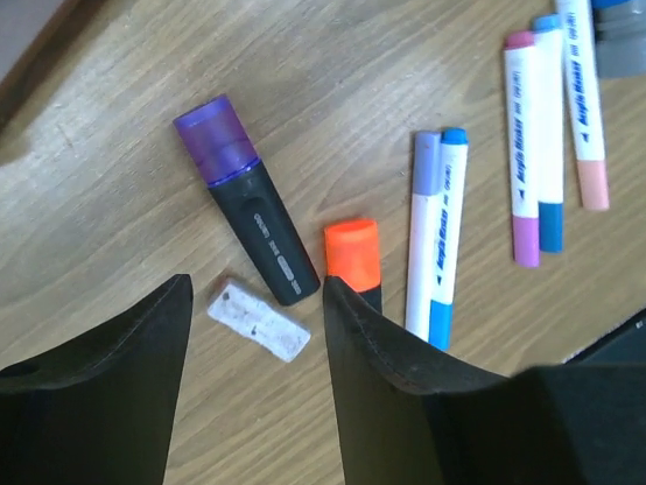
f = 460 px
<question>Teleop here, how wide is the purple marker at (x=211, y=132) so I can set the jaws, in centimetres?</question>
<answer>Around 2.5 centimetres, I'd say.</answer>
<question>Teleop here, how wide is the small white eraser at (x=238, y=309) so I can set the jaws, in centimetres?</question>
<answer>Around 2.0 centimetres, I'd say.</answer>
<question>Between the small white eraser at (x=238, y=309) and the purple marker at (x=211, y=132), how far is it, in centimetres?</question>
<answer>8.8 centimetres or so.</answer>
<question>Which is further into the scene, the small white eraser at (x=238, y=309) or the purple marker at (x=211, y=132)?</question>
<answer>That's the small white eraser.</answer>
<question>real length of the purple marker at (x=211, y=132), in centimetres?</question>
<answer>10.4 centimetres end to end.</answer>
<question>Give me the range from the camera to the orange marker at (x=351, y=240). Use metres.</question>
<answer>The depth is 0.219 metres.</answer>
